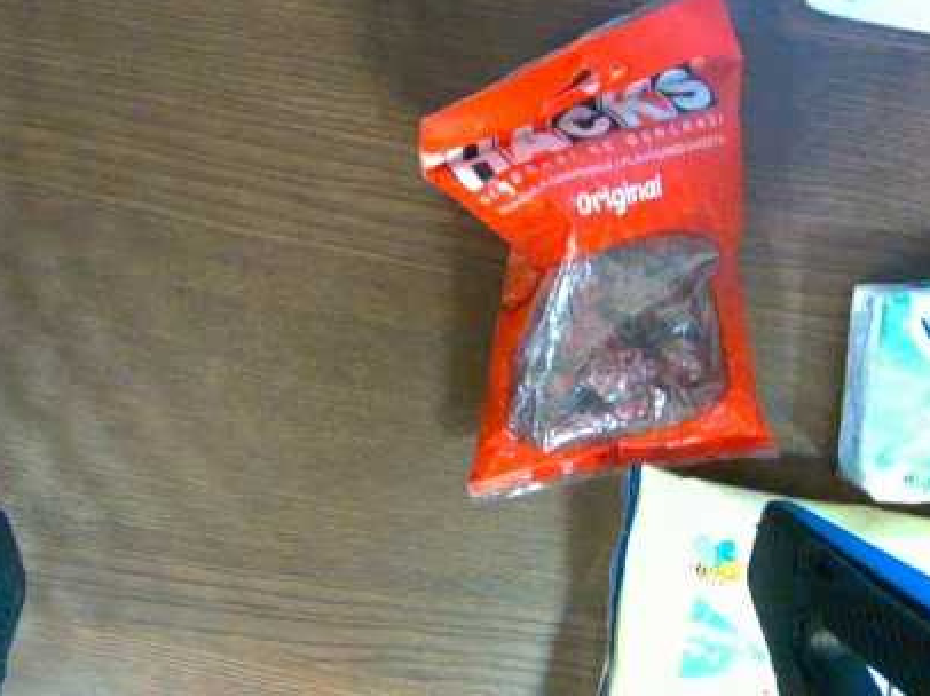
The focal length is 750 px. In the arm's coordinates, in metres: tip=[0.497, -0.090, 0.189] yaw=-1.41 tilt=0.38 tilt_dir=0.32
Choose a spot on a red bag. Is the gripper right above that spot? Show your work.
Red bag: pixel (585, 154)
Where the gripper would land: (419, 331)
Error right in the image ≈ 0.051 m
Error up in the image ≈ 0.063 m
Image right, in the arm's axes = (cos(yaw), sin(yaw)) = (cos(-1.41), sin(-1.41)) = (0.160, -0.987)
Image up, in the arm's axes = (-sin(yaw), cos(yaw)) = (0.987, 0.160)
Move = error right × image right + error up × image up = 0.051 × (0.160, -0.987) + 0.063 × (0.987, 0.160) = (0.070, -0.040) m
New position = tip + move = (0.497, -0.090) + (0.070, -0.040) = (0.567, -0.130) m
Length of the move = √(0.070² + (-0.040)²) = 0.081 m
Lined up (within 0.02 m)? 0.081 ≥ 0.02, so no
